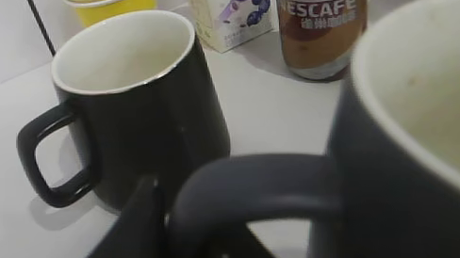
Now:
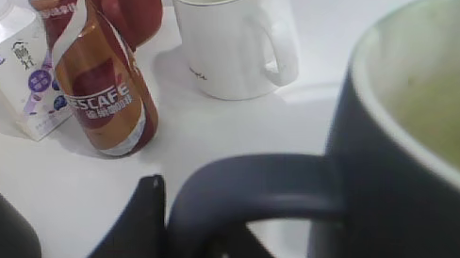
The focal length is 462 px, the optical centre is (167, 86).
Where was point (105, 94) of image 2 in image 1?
[331, 2]
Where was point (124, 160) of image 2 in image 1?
[319, 86]
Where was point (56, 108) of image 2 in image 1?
[247, 23]
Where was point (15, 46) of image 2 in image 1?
out of view
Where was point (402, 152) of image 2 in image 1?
on the gripper
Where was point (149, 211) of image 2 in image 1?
on the gripper
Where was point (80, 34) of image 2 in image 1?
out of view
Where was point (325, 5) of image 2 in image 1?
out of view
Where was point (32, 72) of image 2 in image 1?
out of view
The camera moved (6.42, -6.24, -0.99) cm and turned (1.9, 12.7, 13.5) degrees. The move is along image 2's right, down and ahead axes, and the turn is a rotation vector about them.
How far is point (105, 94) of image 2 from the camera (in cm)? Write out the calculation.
In image 1: (331, 2)
Lens distortion: small
Without the rotation = (331, 2) rotated by (-1.9, -12.7, -13.5) degrees = (202, -1)
Shift in x = 202 - 105 = 97 px
Pixels from centre = 202 - 167 = 35 px
Depth = (focal length × move right - pixels from centre × move ahead) / shift = (462 × 6.42 - 35 × (-0.99)) / 97 = (2966.04 - (-34.65)) / 97 = 3000.69 / 97 = 30.9 cm
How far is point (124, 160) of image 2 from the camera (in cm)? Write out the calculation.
In image 1: (319, 86)
Lens distortion: small
Without the rotation = (319, 86) rotated by (-1.9, -12.7, -13.5) degrees = (210, 79)
Shift in x = 210 - 124 = 86 px
Pixels from centre = 210 - 167 = 43 px
Depth = (focal length × move right - pixels from centre × move ahead) / shift = (462 × 6.42 - 43 × (-0.99)) / 86 = (2966.04 - (-42.57)) / 86 = 3008.61 / 86 = 35.0 cm
